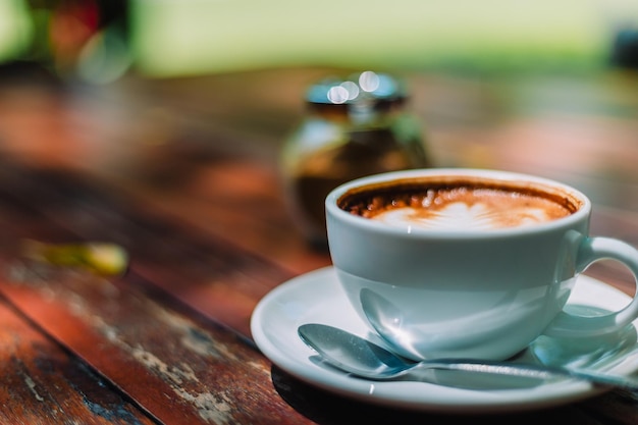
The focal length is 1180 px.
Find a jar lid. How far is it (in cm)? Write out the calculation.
Pixel: (358, 91)
Endpoints: (307, 93), (405, 90)
Span in pixels = √((405 - 307)² + (93 - 90)²) = 98 px
Physical span ≈ 4.9 cm
Distance = focal length × physical span / span in pixels = 1180 × 4.9 / 98 = 59.0 cm
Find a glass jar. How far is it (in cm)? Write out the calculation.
Pixel: (347, 143)
Endpoints: (289, 208), (400, 84)
Span in pixels = √((400 - 289)² + (208 - 84)²) = 166 px
Physical span ≈ 8.2 cm
Distance = focal length × physical span / span in pixels = 1180 × 8.2 / 166 = 58.3 cm
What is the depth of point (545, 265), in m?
0.422
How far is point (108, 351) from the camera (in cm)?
46.6
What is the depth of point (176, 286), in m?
0.530
